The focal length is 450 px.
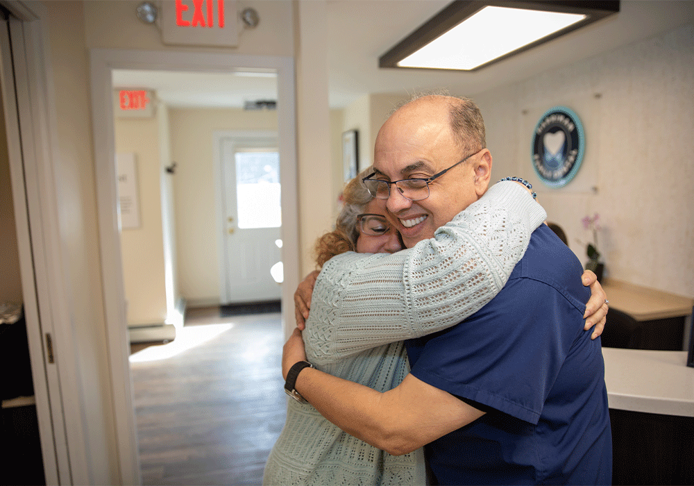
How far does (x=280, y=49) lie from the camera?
2.39 meters

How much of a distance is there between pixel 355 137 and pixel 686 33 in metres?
3.73

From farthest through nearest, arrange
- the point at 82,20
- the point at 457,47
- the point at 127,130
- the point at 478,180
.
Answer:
the point at 127,130
the point at 457,47
the point at 82,20
the point at 478,180

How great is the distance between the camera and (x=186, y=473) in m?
2.71

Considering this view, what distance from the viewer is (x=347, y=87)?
4.96 m

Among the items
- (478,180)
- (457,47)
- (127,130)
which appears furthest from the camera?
(127,130)

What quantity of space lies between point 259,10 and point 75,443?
2.22m

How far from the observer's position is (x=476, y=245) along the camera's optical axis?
762 mm

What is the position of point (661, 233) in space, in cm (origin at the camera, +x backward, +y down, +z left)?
(-314, -7, -221)

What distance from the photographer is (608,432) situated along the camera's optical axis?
106 cm

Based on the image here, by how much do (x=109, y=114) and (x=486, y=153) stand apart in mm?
2013

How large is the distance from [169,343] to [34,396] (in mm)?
3344

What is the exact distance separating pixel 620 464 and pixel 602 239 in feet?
8.00

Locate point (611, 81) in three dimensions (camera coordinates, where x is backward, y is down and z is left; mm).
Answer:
(-3447, -1246, -2040)

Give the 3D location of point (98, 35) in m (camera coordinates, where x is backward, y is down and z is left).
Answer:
(-2.21, -1.02, 1.23)

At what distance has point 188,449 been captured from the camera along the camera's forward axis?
116 inches

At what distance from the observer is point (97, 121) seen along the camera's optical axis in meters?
2.22

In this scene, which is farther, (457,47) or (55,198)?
(457,47)

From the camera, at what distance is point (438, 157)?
965 millimetres

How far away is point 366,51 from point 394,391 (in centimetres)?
317

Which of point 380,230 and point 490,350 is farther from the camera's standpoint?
point 380,230

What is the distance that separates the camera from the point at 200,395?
3.73 metres

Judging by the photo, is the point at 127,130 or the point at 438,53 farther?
the point at 127,130
